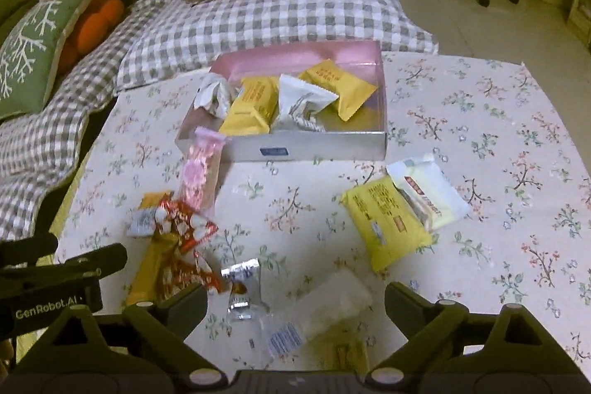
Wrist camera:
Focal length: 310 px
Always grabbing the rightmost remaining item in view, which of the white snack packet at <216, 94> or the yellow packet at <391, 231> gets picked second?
the white snack packet
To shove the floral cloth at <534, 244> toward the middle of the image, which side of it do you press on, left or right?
right
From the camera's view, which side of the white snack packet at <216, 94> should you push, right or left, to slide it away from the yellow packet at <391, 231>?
right
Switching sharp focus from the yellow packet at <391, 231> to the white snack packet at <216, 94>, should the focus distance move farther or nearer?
farther
